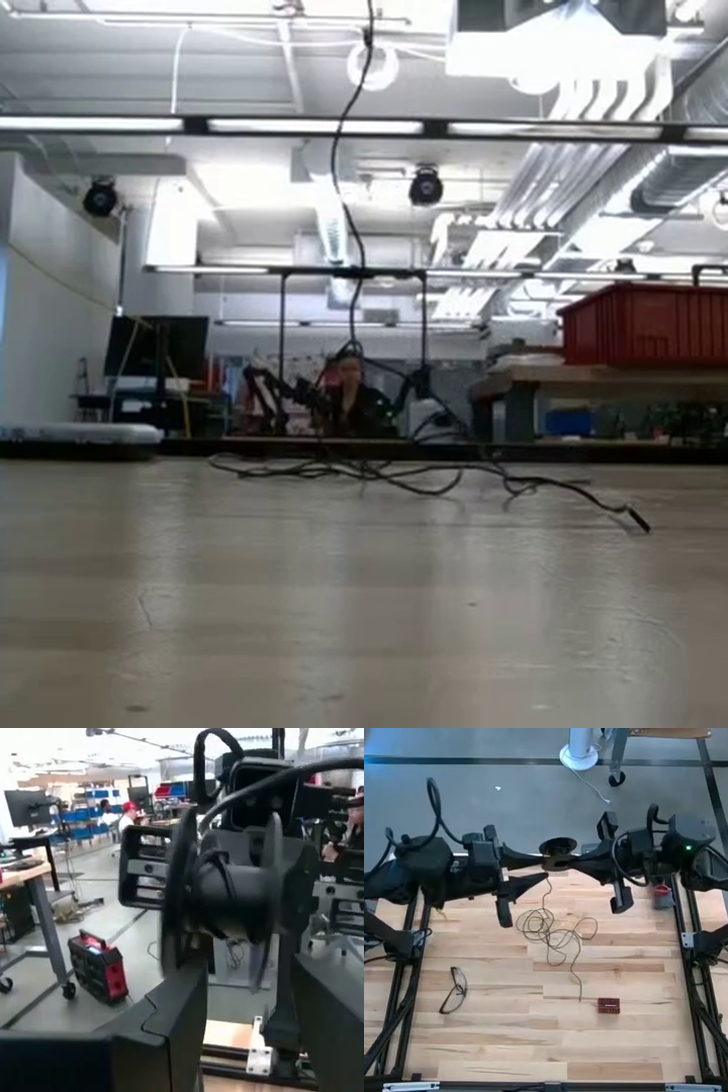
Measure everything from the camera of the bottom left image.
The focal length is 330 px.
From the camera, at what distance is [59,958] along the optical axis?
2.286 m

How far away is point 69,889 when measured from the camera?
4.667m

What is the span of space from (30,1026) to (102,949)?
645 mm

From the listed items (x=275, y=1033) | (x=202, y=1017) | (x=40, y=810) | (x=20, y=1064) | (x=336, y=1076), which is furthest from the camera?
(x=40, y=810)

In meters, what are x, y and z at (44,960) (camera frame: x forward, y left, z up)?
(2.975, 1.192, -0.446)

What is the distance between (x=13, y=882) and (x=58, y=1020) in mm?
941

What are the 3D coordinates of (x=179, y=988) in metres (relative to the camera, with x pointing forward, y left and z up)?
(0.079, 0.000, -0.019)

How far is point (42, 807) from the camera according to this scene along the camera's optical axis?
158.35 inches

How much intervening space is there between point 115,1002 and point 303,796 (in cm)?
222.6

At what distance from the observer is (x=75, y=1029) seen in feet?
6.789

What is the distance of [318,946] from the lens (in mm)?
2735

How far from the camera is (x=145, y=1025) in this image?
6.2 centimetres

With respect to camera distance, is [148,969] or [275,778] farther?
[148,969]

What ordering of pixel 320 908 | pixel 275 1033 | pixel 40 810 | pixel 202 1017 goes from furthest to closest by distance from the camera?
pixel 40 810 → pixel 275 1033 → pixel 320 908 → pixel 202 1017

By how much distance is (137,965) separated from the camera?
2.788 meters

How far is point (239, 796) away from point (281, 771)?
36mm

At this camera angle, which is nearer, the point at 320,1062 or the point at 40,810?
the point at 320,1062

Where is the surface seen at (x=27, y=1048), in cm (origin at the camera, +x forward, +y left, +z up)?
(3.7, 1.7, -1.5)

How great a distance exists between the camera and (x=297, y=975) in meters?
0.091

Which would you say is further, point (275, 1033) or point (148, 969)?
point (148, 969)

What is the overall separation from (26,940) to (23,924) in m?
0.223

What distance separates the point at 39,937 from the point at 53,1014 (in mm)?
1290

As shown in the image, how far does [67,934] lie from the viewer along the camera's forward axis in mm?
3495
